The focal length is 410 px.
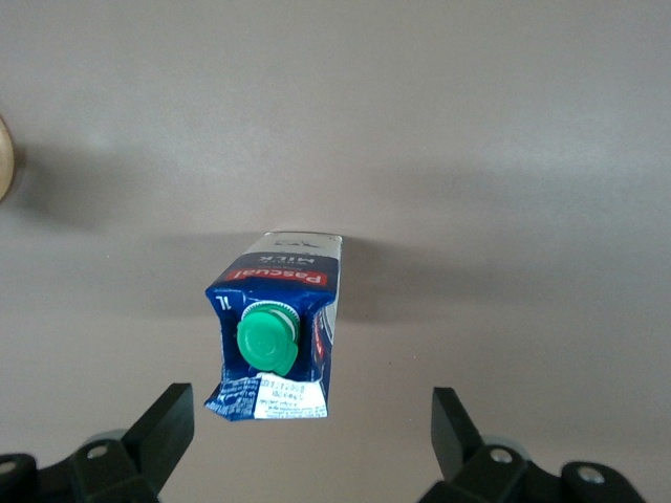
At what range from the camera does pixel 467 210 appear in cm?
39.1

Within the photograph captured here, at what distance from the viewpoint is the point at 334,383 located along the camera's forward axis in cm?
42.9

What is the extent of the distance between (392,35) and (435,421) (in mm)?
334

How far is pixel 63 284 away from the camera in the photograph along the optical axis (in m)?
0.41

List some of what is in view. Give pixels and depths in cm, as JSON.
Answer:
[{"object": "milk", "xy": [276, 330], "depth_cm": 20.1}]

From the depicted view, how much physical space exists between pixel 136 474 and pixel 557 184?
1.338ft

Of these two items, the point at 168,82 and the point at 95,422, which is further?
the point at 95,422

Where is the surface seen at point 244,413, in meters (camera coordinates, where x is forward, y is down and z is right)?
(0.212, 0.082, -0.049)

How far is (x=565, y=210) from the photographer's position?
0.39 m

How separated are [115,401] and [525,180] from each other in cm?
47.9

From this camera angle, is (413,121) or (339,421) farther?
(339,421)

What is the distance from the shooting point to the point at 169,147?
1.244ft

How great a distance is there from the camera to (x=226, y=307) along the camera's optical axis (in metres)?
0.21

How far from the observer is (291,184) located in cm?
38.6

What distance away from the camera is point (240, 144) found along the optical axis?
37.9cm

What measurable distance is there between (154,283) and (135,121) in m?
0.16

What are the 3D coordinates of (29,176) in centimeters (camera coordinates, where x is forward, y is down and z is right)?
(38.4, -7.6, -29.5)

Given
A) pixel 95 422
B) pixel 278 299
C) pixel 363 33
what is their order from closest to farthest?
pixel 278 299 < pixel 363 33 < pixel 95 422
